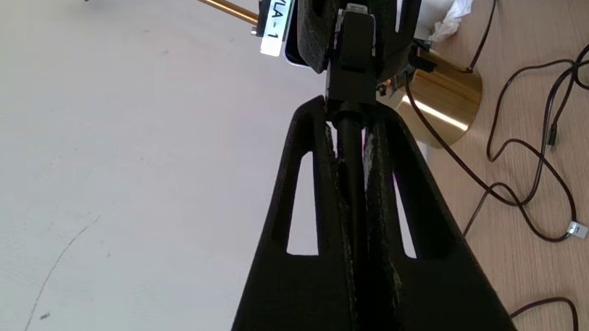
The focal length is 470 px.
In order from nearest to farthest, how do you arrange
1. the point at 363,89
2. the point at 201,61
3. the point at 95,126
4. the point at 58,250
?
the point at 363,89, the point at 58,250, the point at 95,126, the point at 201,61

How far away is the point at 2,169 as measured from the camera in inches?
18.15

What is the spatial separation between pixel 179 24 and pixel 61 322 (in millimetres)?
382

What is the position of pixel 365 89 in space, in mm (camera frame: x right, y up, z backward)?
(18, 19, -114)

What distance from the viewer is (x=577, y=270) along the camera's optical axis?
0.371 m

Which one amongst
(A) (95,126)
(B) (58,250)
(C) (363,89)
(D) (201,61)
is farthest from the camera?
(D) (201,61)

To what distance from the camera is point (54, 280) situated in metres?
0.434

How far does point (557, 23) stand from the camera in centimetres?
50.1

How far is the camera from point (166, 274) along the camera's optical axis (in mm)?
469

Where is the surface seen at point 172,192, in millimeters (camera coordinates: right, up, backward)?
(-129, -27, -510)

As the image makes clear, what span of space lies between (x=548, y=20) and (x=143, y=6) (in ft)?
1.637

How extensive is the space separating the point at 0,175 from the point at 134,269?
156 mm

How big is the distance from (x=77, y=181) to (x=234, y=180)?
162 millimetres

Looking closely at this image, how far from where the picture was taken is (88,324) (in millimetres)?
428

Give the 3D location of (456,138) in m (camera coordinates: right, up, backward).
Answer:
(0.209, 0.035, -0.592)

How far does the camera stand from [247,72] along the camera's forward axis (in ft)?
2.036

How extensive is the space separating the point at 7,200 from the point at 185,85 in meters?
0.228

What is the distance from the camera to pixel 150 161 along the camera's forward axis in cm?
51.8

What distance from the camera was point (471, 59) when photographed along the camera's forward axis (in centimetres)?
63.8

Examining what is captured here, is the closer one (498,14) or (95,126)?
(95,126)

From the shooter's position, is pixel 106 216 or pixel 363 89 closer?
pixel 363 89

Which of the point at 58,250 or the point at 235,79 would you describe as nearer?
the point at 58,250

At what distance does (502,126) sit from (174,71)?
39.6 cm
